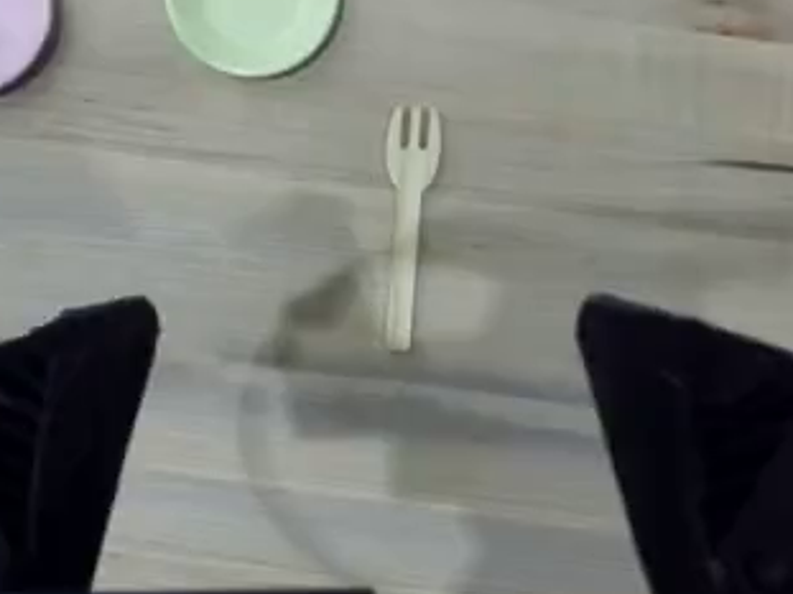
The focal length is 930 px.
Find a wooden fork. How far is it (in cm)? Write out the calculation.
Position in the image: (409, 220)
Opposite edges: (408, 351), (415, 106)
Span in pixels = √((415 − 408)² + (351 − 106)²) = 245 px
True span ≈ 11.3 cm
Distance = focal length × true span ÷ span in pixels = 930 × 11.3 ÷ 245 = 42.9 cm
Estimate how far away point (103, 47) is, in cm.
43.5
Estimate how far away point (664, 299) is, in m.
0.433
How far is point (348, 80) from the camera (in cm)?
43.3
